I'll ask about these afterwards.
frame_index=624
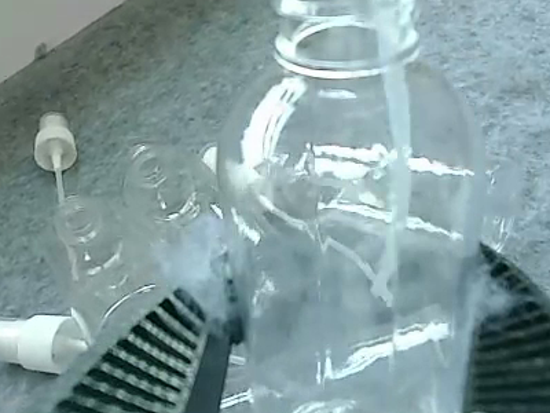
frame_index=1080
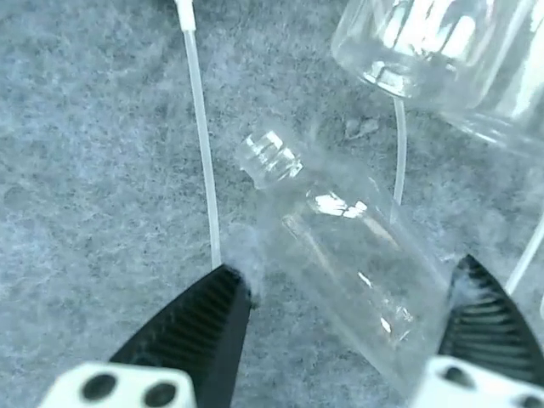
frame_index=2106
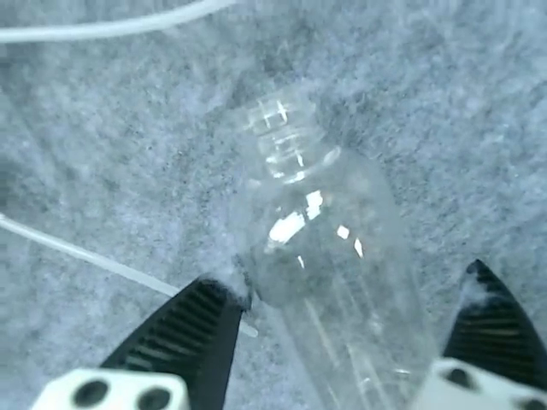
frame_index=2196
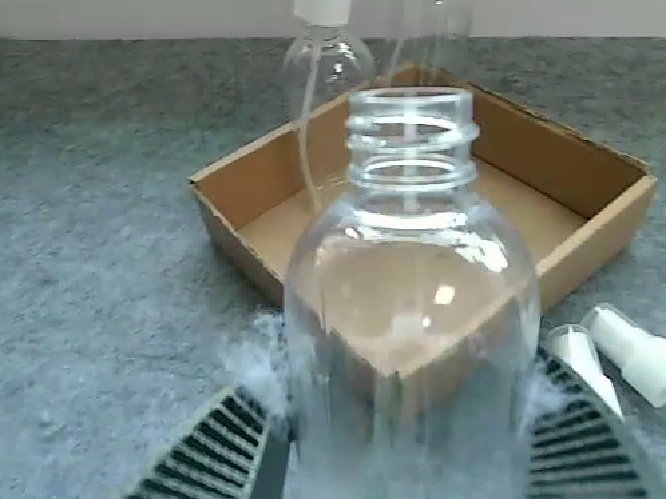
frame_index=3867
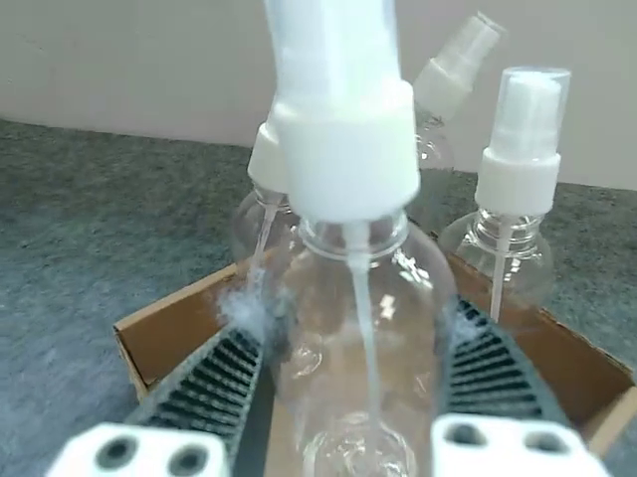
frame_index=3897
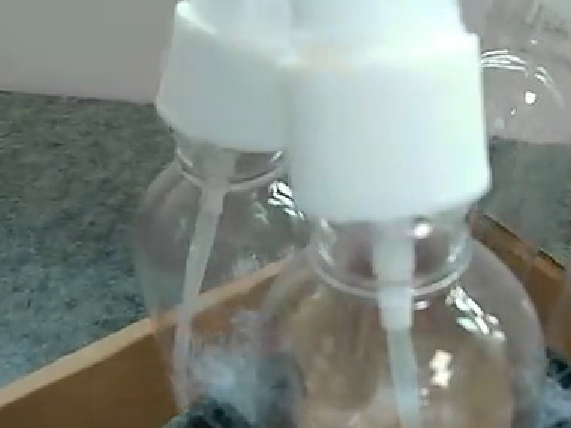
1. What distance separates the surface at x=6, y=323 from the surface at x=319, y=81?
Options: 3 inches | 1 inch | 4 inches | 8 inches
8 inches
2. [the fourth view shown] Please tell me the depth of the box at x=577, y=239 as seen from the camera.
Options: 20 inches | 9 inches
9 inches
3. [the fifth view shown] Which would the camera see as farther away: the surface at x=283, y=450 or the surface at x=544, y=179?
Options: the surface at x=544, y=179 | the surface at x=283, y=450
the surface at x=283, y=450
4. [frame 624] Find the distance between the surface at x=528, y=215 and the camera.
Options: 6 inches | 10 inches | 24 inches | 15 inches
10 inches
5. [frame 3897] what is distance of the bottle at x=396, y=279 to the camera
3 inches
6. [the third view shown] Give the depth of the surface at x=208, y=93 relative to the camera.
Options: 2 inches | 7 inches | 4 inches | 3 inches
4 inches
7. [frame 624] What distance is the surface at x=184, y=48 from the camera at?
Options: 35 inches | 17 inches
17 inches
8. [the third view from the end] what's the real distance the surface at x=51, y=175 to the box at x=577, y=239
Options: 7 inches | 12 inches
12 inches
